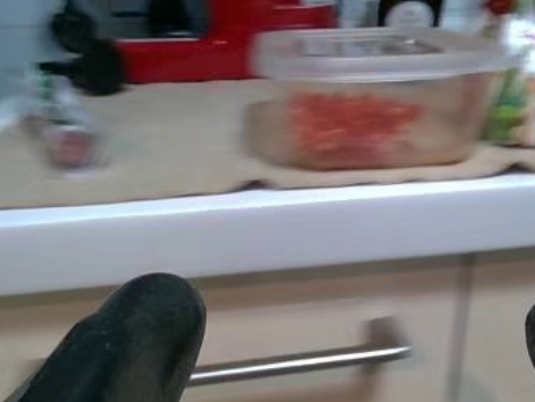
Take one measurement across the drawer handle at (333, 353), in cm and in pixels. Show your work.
Actual span ~ 11.1 cm
Opposite edges: (216, 384), (403, 335)
Span in pixels = sqrt((403 - 216)**2 + (384 - 335)**2) = 193 px
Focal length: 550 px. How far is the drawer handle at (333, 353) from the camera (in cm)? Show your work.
Depth = focal length * actual span / span in pixels = 550 * 11.1 / 193 = 31.6 cm
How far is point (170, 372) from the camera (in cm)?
8.8
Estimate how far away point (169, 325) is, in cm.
8.7
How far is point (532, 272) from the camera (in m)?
0.32
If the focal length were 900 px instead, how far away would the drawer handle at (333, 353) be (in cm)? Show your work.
Depth = focal length * actual span / span in pixels = 900 * 11.1 / 193 = 51.8 cm
